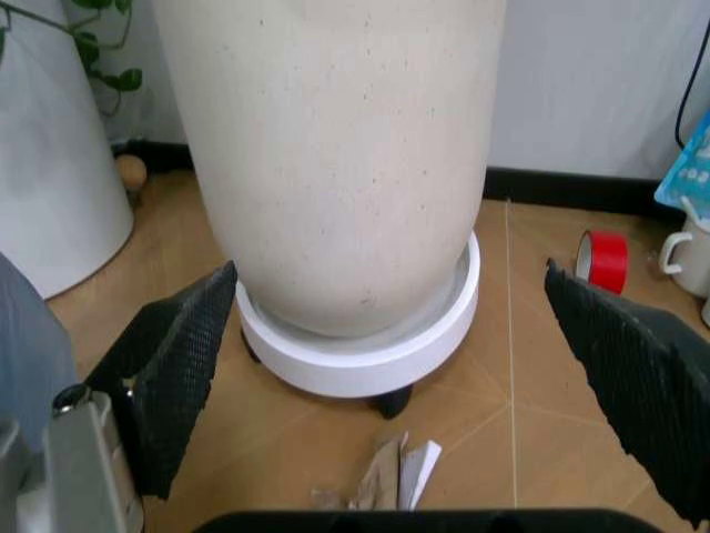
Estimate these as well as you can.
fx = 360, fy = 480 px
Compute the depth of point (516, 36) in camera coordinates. Somewhere near 0.680 m.
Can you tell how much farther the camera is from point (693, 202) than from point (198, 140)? My estimate is 0.195 m.
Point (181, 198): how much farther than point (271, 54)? Just about 0.697 m.
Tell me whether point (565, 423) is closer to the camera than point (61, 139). yes
